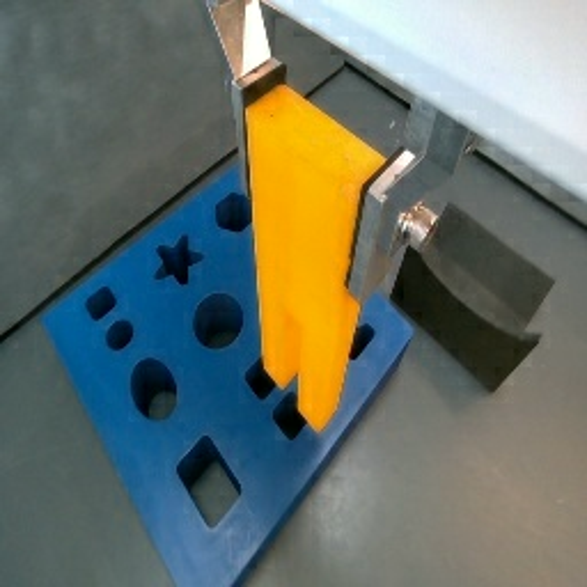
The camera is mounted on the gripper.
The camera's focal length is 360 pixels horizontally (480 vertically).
From the camera's viewpoint, is the point at <170, 212> closer in than the point at <496, 315>? No.
closer to camera: the point at <395, 95> or the point at <457, 496>? point at <457, 496>
what is distance of the point at <37, 491> to the camera
I need it in cm. Leave out the unit. 28.9
Guess how far the point at <356, 40> is from the lens. I need it in cm. Leave out the unit. 8.0
